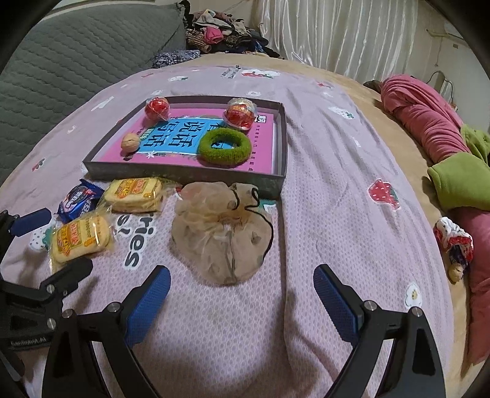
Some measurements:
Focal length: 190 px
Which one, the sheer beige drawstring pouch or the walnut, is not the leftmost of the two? the sheer beige drawstring pouch
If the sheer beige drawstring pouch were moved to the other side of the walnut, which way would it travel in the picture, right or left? left
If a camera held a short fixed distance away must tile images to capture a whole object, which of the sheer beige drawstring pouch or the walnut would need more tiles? the sheer beige drawstring pouch
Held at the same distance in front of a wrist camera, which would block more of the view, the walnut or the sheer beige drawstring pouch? the sheer beige drawstring pouch
